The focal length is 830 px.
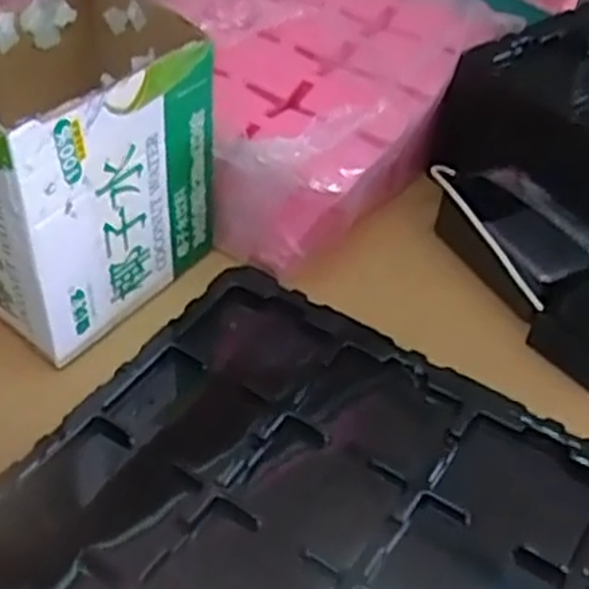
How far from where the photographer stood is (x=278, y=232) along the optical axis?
68.2cm

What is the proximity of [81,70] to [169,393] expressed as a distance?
292mm

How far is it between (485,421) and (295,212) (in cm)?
21.2

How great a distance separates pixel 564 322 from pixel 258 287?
0.773 feet

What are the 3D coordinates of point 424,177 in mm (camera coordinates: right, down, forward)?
(121, -110, 803)

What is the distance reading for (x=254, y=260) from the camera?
2.343 ft

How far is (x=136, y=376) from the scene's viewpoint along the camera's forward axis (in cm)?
59.2

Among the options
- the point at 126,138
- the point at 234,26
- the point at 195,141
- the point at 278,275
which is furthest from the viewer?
the point at 234,26

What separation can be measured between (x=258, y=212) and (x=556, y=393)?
27.7 centimetres

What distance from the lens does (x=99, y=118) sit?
52.9 cm

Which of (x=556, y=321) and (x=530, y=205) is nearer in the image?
(x=556, y=321)

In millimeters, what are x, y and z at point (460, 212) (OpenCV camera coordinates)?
(138, -68, 718)

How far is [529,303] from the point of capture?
680 millimetres

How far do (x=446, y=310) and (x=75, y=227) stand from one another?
1.046 ft

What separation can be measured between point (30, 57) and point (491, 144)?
0.393 m

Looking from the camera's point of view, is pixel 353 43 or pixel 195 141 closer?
pixel 195 141

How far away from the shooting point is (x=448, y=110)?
745 millimetres

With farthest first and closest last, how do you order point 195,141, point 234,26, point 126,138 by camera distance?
point 234,26 > point 195,141 > point 126,138

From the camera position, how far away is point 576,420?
2.216ft

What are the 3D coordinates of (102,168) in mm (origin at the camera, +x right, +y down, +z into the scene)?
(-129, -85, 554)

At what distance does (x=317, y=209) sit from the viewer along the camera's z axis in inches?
25.86

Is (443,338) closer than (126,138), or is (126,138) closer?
(126,138)

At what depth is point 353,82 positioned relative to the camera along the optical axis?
2.450ft
